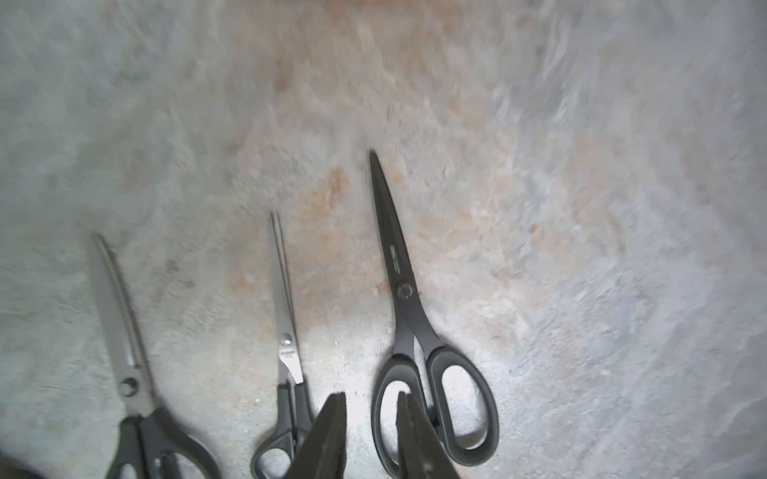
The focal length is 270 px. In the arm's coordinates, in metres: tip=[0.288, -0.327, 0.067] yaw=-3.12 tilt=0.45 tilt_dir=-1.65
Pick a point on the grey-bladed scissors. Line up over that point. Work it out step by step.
Grey-bladed scissors: pixel (294, 414)
Where the gripper would land: (372, 339)
Error right in the image ~ -0.044 m
Error up in the image ~ -0.039 m
Image right, in the arm's axes = (cos(yaw), sin(yaw)) = (cos(-3.12), sin(-3.12)) = (-1.000, -0.022)
Image up, in the arm's axes = (-sin(yaw), cos(yaw)) = (0.022, -1.000)
Move = error right * image right + error up * image up = -0.044 * (-1.000, -0.022) + (-0.039) * (0.022, -1.000) = (0.043, 0.040) m
Target = tip + move = (0.288, -0.327) + (0.043, 0.040) = (0.331, -0.287) m
Length of the move = sqrt(0.043**2 + 0.040**2) = 0.059 m
Lined up already (within 0.02 m)? 0.059 >= 0.02, so no
